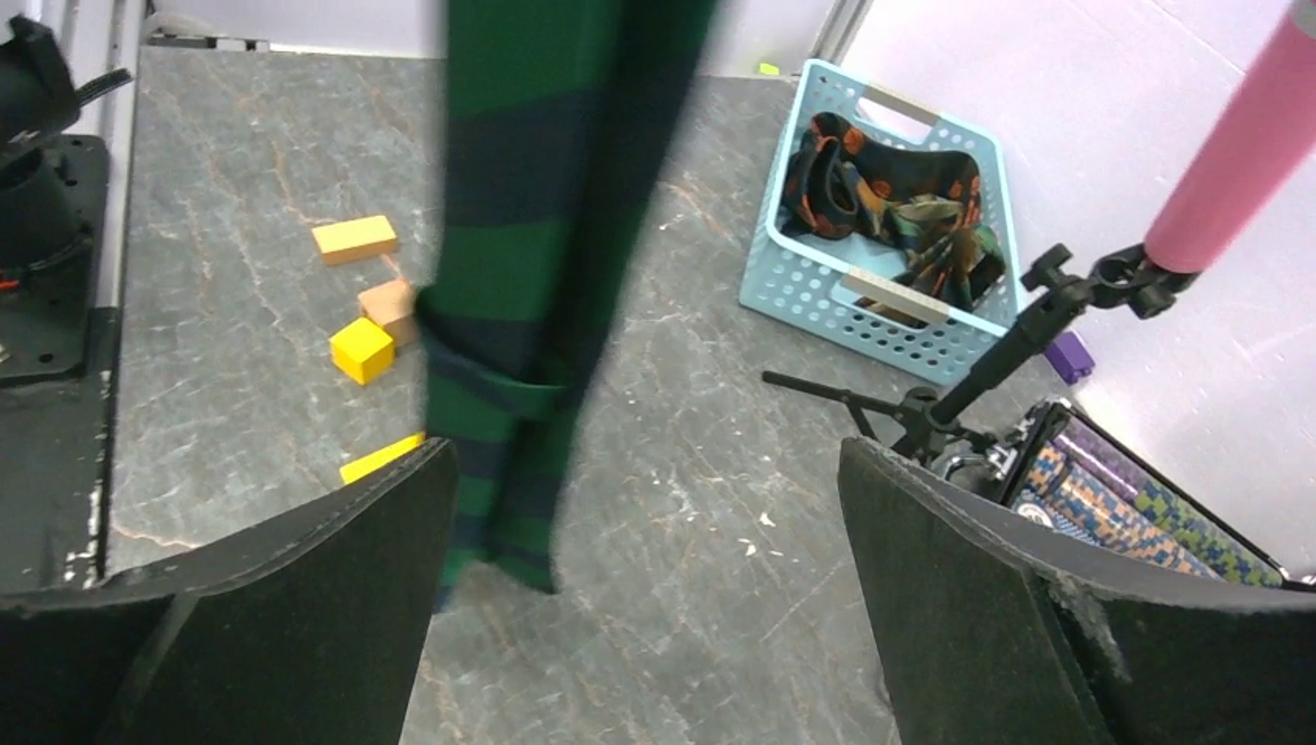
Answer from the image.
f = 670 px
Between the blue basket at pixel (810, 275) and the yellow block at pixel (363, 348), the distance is 30.8 cm.
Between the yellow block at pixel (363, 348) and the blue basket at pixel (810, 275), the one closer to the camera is the yellow block.
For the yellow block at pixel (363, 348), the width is 3.3 cm.
